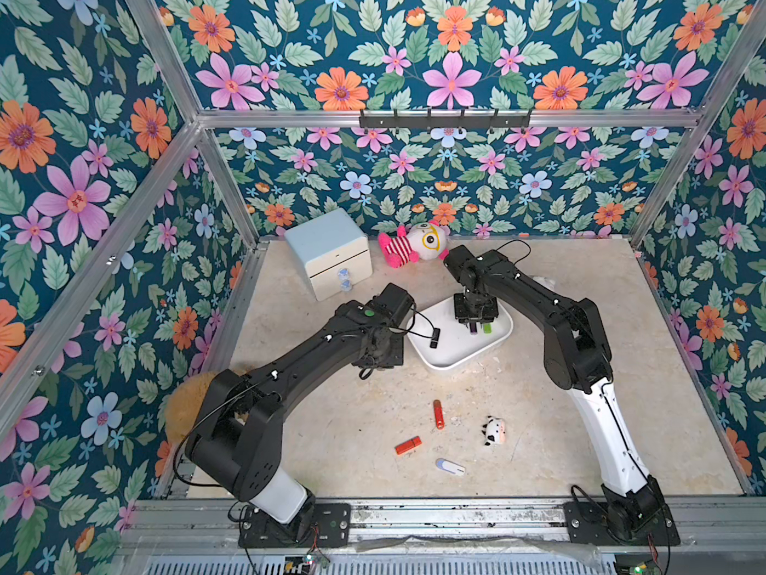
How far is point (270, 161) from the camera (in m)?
1.062
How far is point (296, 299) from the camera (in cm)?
109.3
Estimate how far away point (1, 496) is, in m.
0.541
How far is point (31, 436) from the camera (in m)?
0.587
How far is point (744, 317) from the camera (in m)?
0.865
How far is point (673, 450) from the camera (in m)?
0.845
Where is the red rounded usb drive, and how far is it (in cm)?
(437, 404), 90.0 cm
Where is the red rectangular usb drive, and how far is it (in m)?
(414, 442), 0.850 m
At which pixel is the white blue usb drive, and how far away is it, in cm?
(441, 462), 82.3 cm
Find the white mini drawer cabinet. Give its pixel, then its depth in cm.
(335, 253), 100.7 cm
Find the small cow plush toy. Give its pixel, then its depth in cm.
(493, 429), 84.7 cm
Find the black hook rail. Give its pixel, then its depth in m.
(493, 120), 0.943 m
